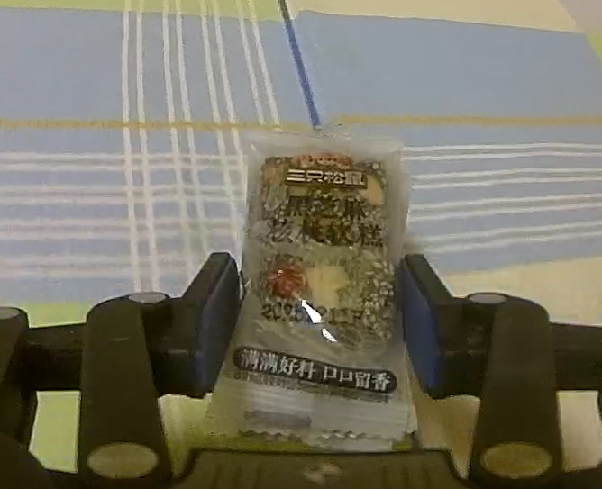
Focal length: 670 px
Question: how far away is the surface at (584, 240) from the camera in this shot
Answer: 0.259 metres.

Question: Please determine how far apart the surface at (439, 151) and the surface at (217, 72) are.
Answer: 0.099 metres.

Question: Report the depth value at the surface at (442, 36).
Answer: 0.319 metres.

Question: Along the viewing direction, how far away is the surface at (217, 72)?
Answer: 0.275 metres.

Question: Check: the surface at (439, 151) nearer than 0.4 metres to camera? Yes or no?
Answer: Yes.

